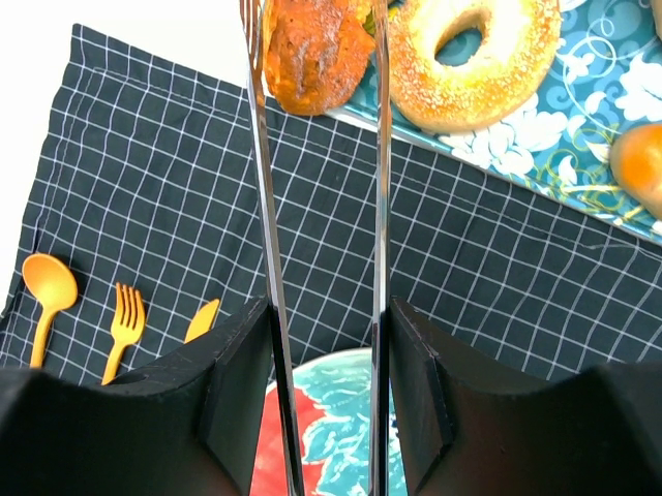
measured depth of the surface at (555, 190) - 242 mm.
the surface at (337, 320) distance from viewpoint - 268 mm.
the surface at (433, 146) distance from lens - 250 mm.
the surface at (337, 320) to the surface at (89, 80) straight line - 232 mm.
